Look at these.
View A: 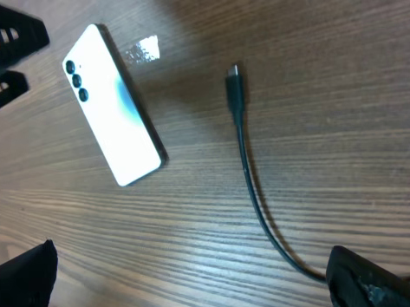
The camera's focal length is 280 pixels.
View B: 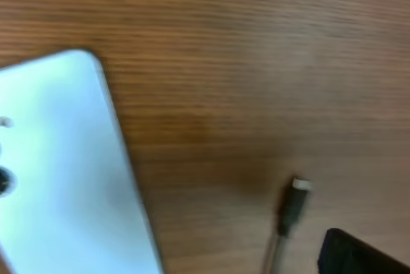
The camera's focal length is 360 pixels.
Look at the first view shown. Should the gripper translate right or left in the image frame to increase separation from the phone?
right
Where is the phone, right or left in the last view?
left
